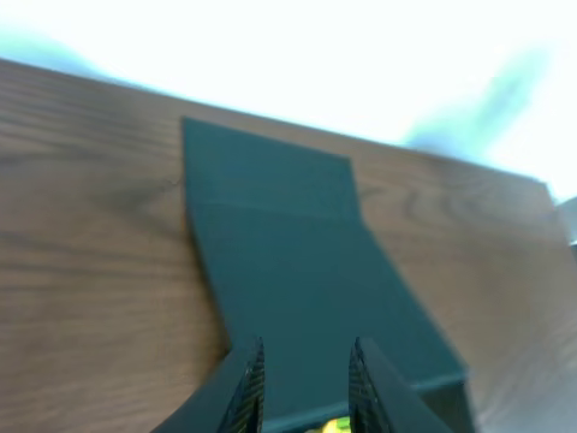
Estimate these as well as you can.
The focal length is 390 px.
Can you measure the point at 430,191 to the lid at 291,229?
A) 28 cm
B) 88 cm
C) 49 cm
D) 156 cm
A)

please estimate depth for the point at 117,397
A) 39 cm
B) 24 cm
B)

what is distance between the point at 117,397 and the point at 355,156
A) 113 cm
B) 63 cm
C) 35 cm
C)

Say whether the point at 430,191 is located less than 110 cm from the camera that shot this.
A) Yes
B) No
A)

